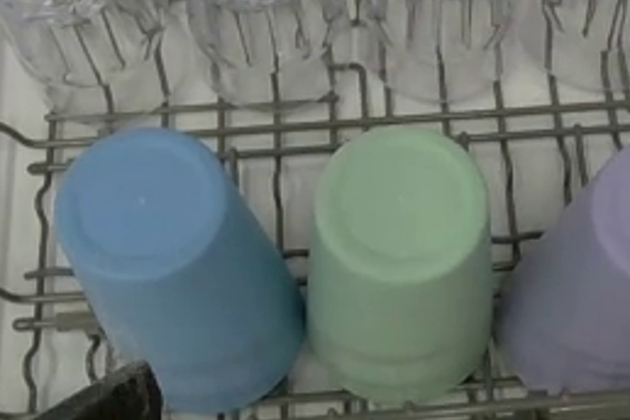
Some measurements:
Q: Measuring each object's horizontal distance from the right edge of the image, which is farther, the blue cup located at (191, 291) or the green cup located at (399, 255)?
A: the blue cup
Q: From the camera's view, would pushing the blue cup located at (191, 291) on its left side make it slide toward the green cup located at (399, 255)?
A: yes
